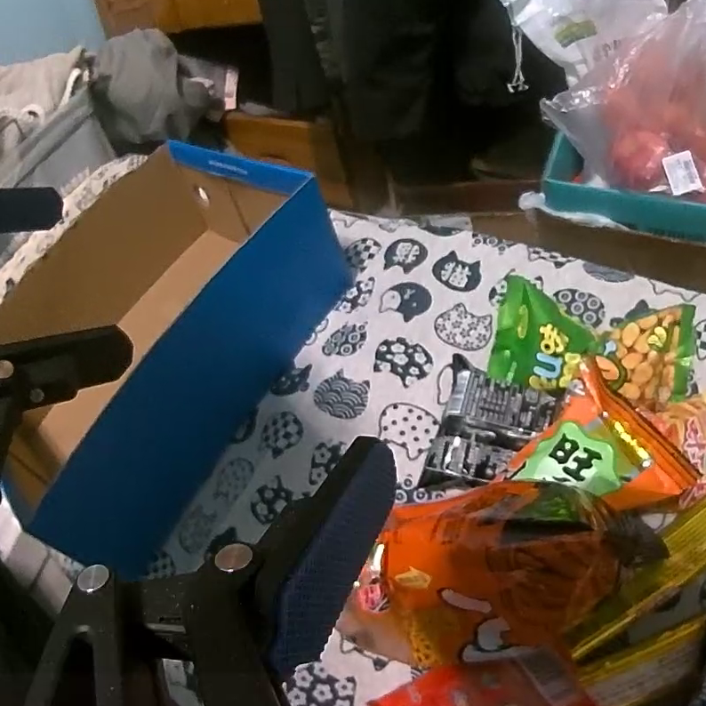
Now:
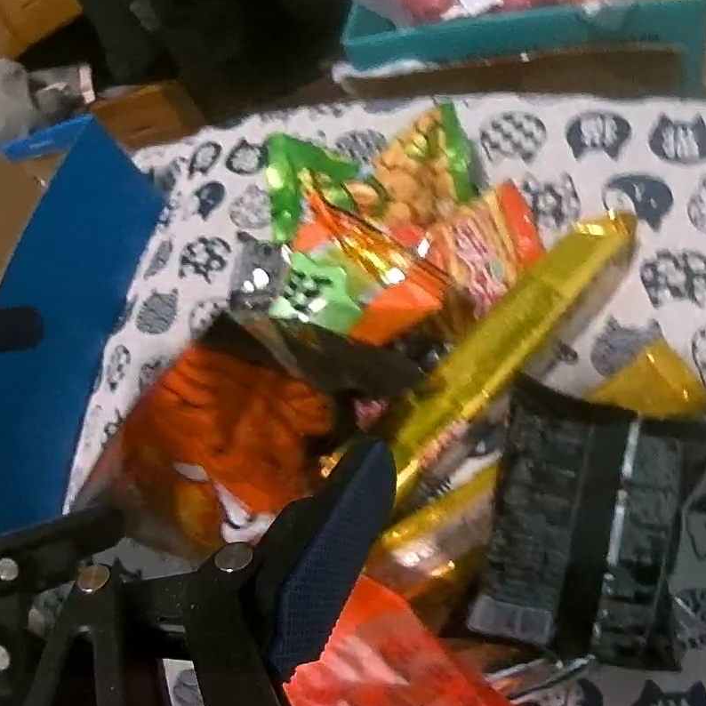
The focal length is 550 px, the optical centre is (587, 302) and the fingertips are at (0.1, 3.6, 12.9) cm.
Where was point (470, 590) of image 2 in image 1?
out of view
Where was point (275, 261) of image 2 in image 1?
[507, 403]
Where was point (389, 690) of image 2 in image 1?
out of view
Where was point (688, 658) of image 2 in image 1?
out of view
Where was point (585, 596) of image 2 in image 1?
out of view
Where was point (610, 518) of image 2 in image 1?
out of view
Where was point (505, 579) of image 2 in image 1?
out of view
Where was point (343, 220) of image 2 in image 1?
[614, 402]
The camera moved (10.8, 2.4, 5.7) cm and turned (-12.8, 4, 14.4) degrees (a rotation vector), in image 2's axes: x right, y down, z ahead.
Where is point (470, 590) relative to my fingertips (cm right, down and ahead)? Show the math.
In image 1: out of view, so can't triangulate
Estimated depth ≈ 18.1 cm
Right of the camera ≈ -4.3 cm
Down from the camera ≈ 10.7 cm
From the fingertips = (right, down, depth) - fingertips = (-4.3, 10.7, 18.1) - (0.1, 3.6, 12.9) = (-4.4, 7.1, 5.2) cm
Would closing now pinch that exact spot? no
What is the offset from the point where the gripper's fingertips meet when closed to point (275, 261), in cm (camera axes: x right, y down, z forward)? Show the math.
In image 1: (507, 403)
Lens distortion: too large to triangulate
Estimated depth ≈ 26.8 cm
Right of the camera ≈ -17.2 cm
Down from the camera ≈ -2.2 cm
From the fingertips = (right, down, depth) - fingertips = (-17.2, -2.2, 26.8) - (0.1, 3.6, 12.9) = (-17.3, -5.8, 13.9) cm
Would closing now pinch that exact spot? no
